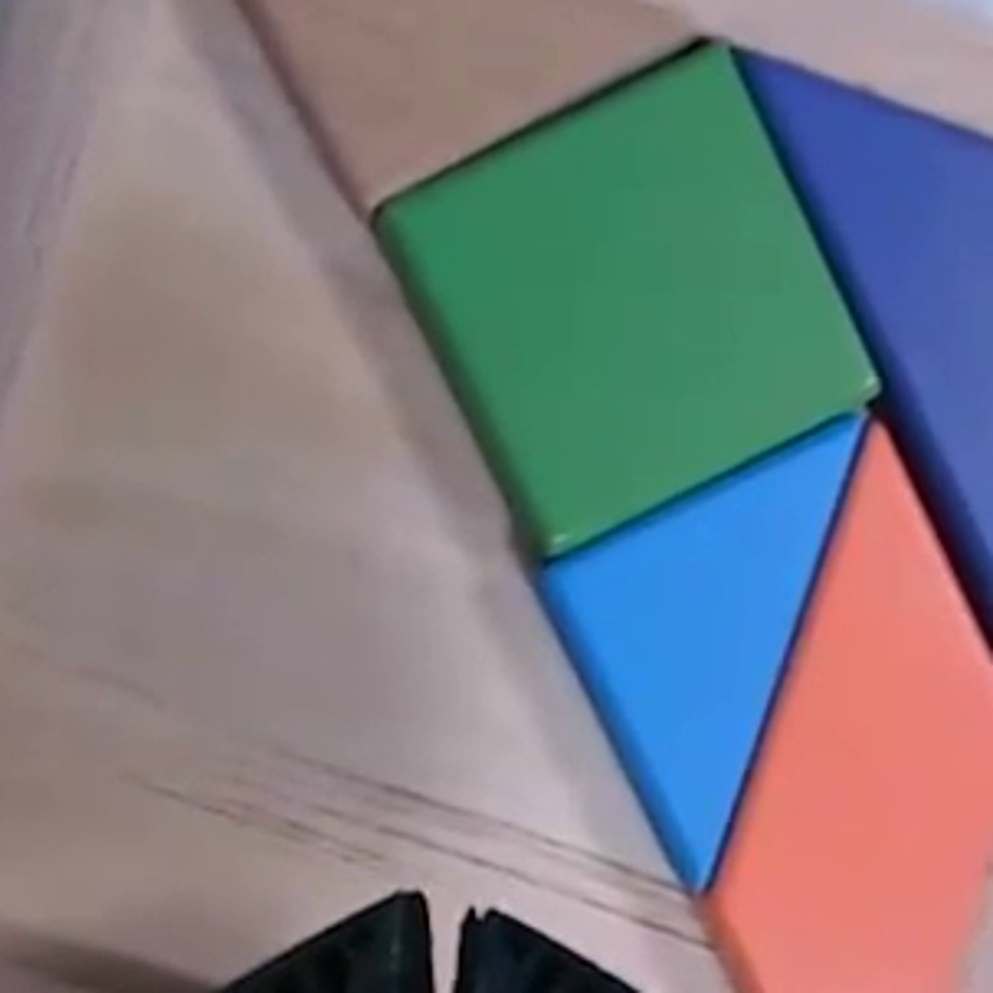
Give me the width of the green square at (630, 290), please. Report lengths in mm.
35
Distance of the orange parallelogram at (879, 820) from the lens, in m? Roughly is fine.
0.14
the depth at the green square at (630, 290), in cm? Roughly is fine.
13
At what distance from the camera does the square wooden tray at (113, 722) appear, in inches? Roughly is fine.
6
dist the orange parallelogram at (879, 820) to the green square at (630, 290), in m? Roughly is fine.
0.05
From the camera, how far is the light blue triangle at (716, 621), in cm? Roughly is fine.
13
